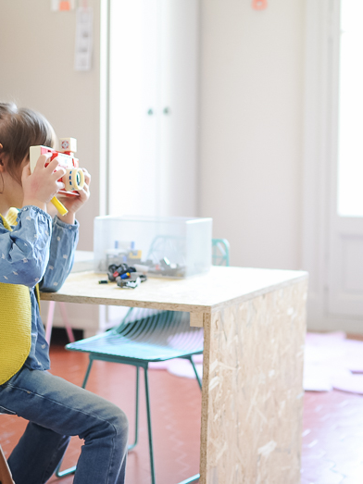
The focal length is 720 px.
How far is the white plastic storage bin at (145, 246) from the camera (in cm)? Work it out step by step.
Edge pixels: (94, 244), (212, 247)
True size ≈ 35.9 cm
Size in the image = √((212 - 94)² + (247 - 244)²) = 118 px
Distance from the camera = focal length · true size / size in the image = 720 · 35.9 / 118 = 219.1 cm
